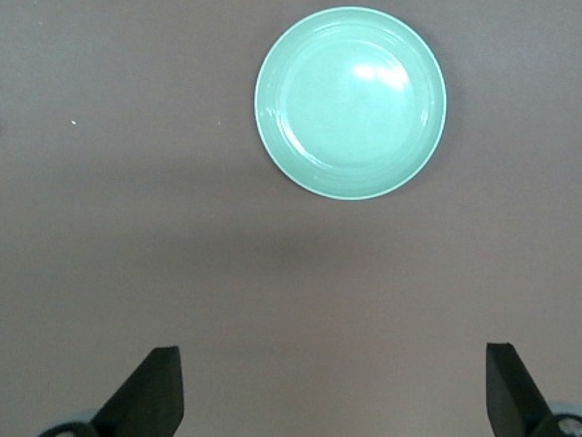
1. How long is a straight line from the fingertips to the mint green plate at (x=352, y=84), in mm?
414 mm
